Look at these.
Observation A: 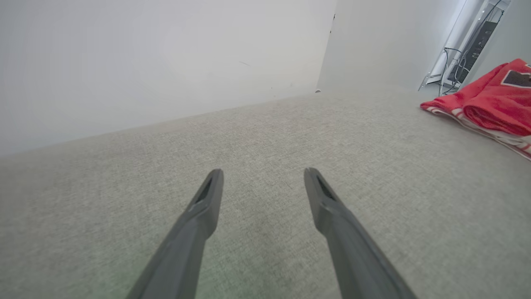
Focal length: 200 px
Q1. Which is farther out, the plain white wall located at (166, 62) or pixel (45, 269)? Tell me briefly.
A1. The plain white wall located at (166, 62), by depth.

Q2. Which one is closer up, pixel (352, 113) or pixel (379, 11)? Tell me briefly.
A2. Pixel (352, 113), by the look of it.

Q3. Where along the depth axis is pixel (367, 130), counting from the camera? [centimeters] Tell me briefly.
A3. It's about 24.4 cm away.

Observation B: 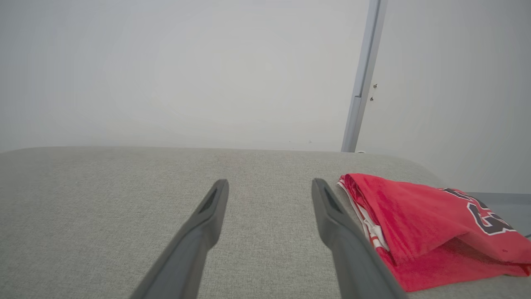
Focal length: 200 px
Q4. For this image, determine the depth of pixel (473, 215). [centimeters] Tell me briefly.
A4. That's 24.1 cm.

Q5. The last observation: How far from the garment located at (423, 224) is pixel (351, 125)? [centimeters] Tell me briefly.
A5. It comes to 51.0 cm.

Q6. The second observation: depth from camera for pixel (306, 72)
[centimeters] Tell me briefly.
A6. Approximately 57.7 cm.

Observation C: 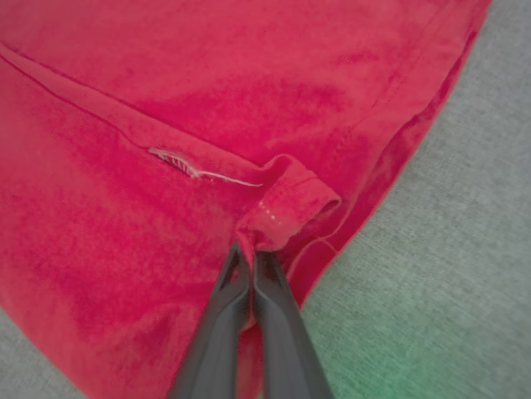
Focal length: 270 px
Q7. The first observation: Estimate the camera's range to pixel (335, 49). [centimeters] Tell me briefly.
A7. It's about 68.2 cm away.

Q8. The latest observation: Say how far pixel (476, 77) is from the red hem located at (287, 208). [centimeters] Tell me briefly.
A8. roughly 10.0 cm

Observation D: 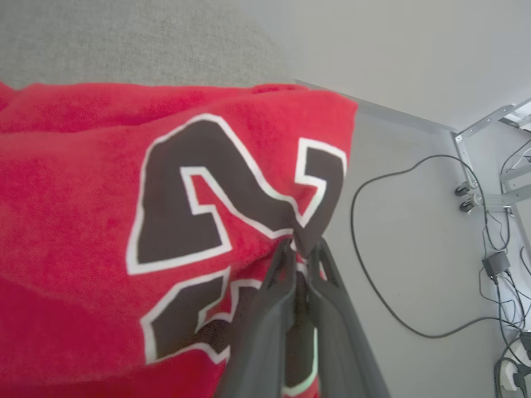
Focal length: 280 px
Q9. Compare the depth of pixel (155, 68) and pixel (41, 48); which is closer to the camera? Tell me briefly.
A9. Pixel (41, 48) is closest.

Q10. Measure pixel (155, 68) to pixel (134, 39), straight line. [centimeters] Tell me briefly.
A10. That's roughly 3.3 cm.

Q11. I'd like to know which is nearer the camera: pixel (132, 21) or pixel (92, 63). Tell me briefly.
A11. It's pixel (92, 63).

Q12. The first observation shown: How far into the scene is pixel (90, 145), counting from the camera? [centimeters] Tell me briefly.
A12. Estimated at 18.2 cm.

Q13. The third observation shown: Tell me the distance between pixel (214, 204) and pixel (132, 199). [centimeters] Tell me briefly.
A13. Close to 3.3 cm.

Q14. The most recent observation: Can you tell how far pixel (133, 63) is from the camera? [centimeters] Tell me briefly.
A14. About 22.9 cm from the camera.

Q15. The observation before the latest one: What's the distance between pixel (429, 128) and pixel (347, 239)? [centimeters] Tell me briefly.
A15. Approximately 5.4 cm.

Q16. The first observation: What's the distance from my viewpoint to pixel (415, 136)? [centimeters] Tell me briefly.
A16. Roughly 24.6 cm.

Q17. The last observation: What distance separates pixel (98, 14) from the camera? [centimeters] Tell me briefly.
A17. Somewhere near 23.6 cm.

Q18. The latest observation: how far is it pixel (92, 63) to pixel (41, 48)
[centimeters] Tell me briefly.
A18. Close to 3.1 cm.

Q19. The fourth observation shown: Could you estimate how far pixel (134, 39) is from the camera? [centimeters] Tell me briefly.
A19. 24.2 cm, roughly.

